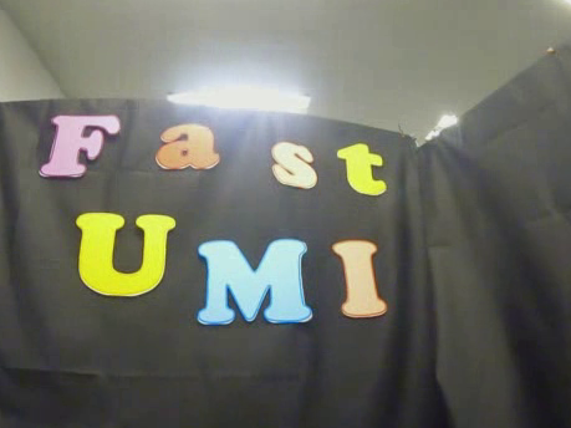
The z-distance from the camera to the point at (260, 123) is 1.76 meters.
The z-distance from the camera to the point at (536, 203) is 1.10 meters.
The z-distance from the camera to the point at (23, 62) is 2.53 meters.
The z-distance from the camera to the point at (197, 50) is 3.01 meters.
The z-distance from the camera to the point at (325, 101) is 3.52 meters.
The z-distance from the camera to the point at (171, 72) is 3.24 meters.
